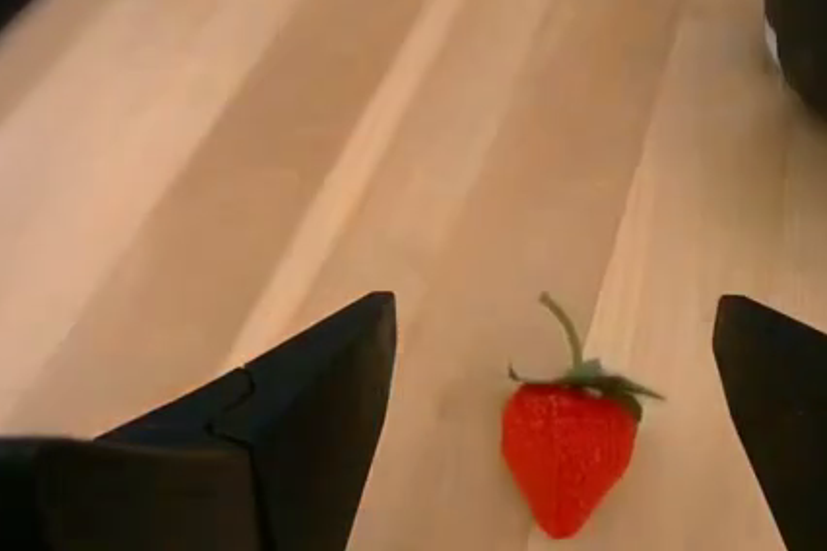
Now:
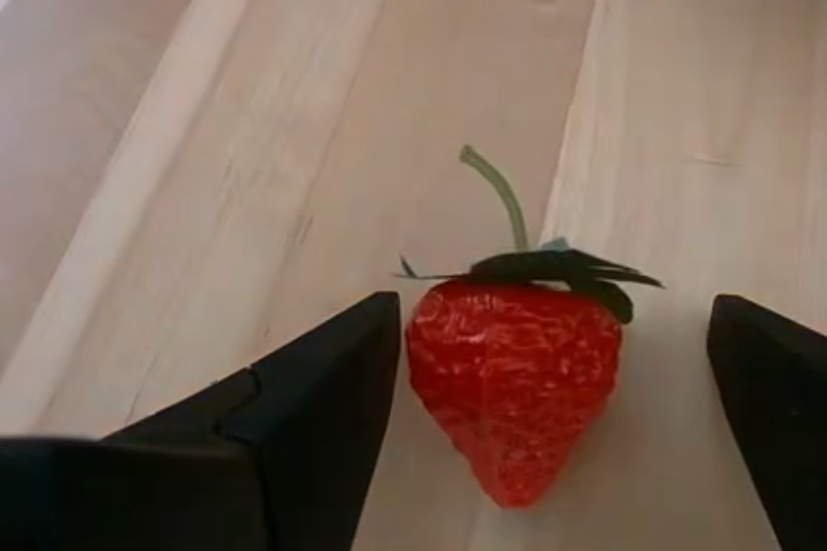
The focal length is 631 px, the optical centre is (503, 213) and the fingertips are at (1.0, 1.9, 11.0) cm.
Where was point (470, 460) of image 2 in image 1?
[538, 502]
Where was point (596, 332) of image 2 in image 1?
[619, 427]
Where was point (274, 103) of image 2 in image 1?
[397, 237]
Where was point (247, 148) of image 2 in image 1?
[379, 266]
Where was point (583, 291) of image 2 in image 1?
[612, 399]
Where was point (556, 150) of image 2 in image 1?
[595, 294]
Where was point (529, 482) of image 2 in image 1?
[575, 520]
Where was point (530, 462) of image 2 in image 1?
[579, 507]
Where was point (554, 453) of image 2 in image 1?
[594, 503]
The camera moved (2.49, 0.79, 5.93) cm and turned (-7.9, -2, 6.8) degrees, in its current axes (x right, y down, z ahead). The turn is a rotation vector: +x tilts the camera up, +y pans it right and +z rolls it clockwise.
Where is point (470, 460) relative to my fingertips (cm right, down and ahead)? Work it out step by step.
Match in image 1: (538, 502)
Lens distortion: small
With the camera's turn undone = (538, 502) rotated by (7.9, 2, -6.8) degrees = (585, 396)
Disparity in x = 585 − 470 = 115 px
Pixels from centre = 585 − 503 = 82 px
Depth = (focal length × move right − pixels from centre × move ahead) / disparity = (631 × 2.49 − 82 × 5.93) / 115 = (1571.19 − 486.26) / 115 = 1084.93 / 115 = 9.4 cm
Right of the camera = (x − centre x) × depth / focal length = (470 − 503) × 9.4 / 631 = -0.5 cm
Down from the camera = (y − centre y) × depth / focal length = (460 − 213) × 9.4 / 631 = 3.7 cm
From the fingertips = (right, down, depth) − fingertips = (-0.5, 3.7, 9.4) − (1.0, 1.9, 11.0) = (-1.5, 1.8, -1.6) cm
Between the fingers? maybe
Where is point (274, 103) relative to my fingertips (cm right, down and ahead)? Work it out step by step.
Match in image 1: (397, 237)
Lens distortion: small
With the camera's turn undone = (397, 237) rotated by (7.9, 2, -6.8) degrees = (418, 161)
Disparity in x = 418 − 274 = 144 px
Pixels from centre = 418 − 503 = -85 px
Depth = (focal length × move right − pixels from centre × move ahead) / disparity = (631 × 2.49 − (-85) × 5.93) / 144 = (1571.19 − (-504.05)) / 144 = 2075.24 / 144 = 14.4 cm
Right of the camera = (x − centre x) × depth / focal length = (274 − 503) × 14.4 / 631 = -5.2 cm
Down from the camera = (y − centre y) × depth / focal length = (103 − 213) × 14.4 / 631 = -2.5 cm
From the fingertips = (right, down, depth) − fingertips = (-5.2, -2.5, 14.4) − (1.0, 1.9, 11.0) = (-6.2, -4.4, 3.4) cm
Between the fingers? no
